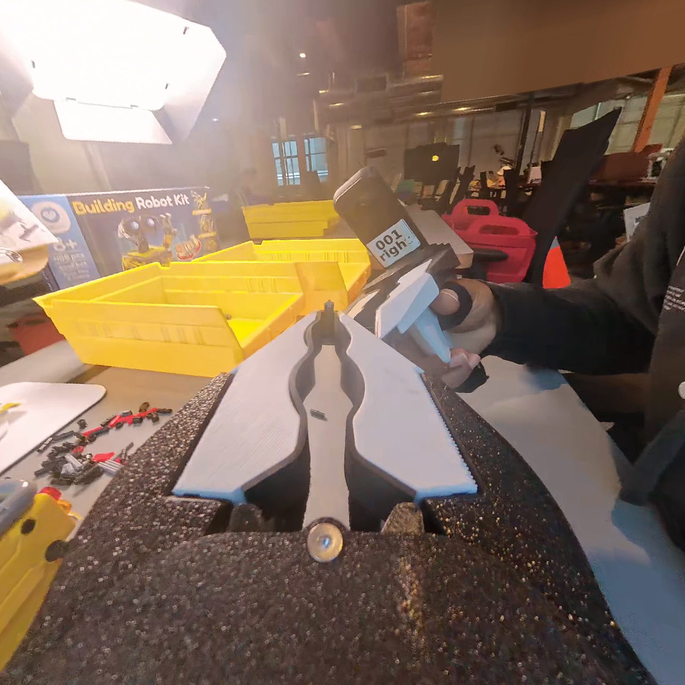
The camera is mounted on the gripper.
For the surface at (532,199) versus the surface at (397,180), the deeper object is the surface at (397,180).
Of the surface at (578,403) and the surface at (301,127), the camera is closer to the surface at (578,403).
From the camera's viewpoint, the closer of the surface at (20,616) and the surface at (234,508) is the surface at (234,508).
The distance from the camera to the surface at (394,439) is 75 millimetres.
